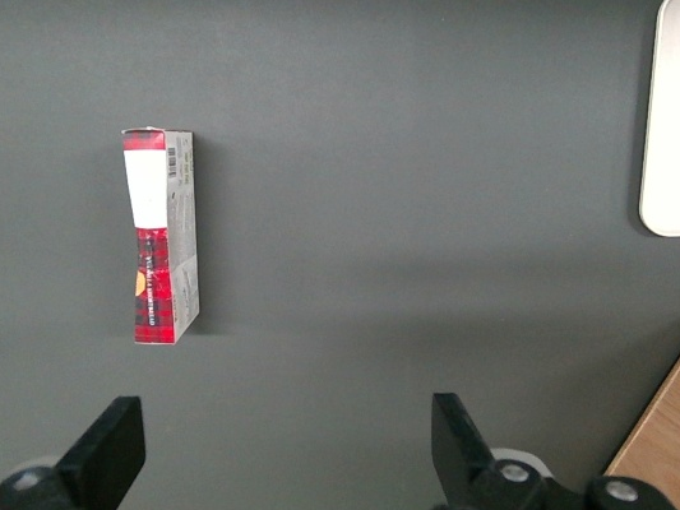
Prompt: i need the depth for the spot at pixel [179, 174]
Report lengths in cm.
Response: approx. 47.9cm

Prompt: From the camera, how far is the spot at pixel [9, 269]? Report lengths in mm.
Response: approx. 545mm

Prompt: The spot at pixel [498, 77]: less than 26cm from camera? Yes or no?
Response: no

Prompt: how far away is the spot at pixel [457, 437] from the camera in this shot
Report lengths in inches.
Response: approx. 4.6in

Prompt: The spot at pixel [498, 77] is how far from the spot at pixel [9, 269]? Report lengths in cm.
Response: approx. 58.2cm

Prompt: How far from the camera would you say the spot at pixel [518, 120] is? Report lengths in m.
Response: approx. 0.538m

